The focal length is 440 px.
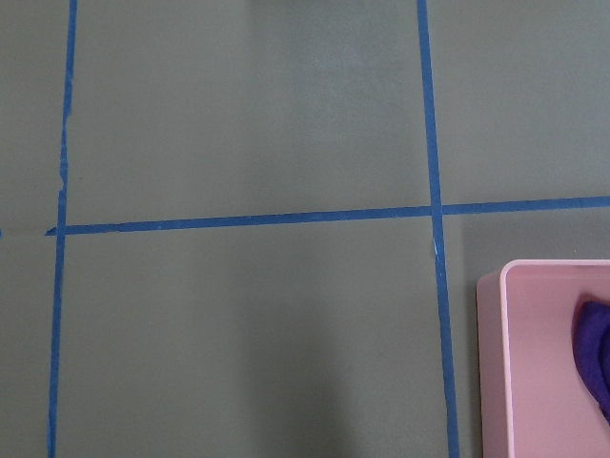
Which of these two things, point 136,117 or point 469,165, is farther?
point 136,117

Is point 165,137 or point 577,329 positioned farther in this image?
point 165,137

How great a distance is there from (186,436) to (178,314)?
0.122 m

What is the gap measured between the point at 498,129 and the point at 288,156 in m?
0.218

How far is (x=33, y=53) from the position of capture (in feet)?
1.705

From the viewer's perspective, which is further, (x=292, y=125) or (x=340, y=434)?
(x=292, y=125)

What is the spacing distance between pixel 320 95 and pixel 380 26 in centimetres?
10.0

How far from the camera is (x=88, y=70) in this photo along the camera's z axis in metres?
0.509

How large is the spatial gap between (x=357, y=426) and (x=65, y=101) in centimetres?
47.7

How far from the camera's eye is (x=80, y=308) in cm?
47.4

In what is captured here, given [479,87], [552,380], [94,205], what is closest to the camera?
[552,380]

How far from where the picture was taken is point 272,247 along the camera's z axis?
45.9 centimetres

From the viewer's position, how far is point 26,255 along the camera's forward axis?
1.602 ft

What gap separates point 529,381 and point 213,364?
1.005 ft

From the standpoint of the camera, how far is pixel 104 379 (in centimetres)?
46.2

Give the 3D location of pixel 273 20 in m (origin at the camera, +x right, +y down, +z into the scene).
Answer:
(-0.037, -0.231, 0.491)

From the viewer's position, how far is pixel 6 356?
476 mm

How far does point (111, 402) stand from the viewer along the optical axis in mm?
458

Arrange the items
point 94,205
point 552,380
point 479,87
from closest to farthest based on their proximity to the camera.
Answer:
point 552,380 → point 479,87 → point 94,205

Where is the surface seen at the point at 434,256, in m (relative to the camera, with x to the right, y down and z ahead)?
(0.128, 0.029, 0.441)

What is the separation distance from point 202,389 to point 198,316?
74mm

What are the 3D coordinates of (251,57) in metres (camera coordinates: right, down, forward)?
(-0.061, -0.188, 0.489)

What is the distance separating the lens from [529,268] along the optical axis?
36.2cm
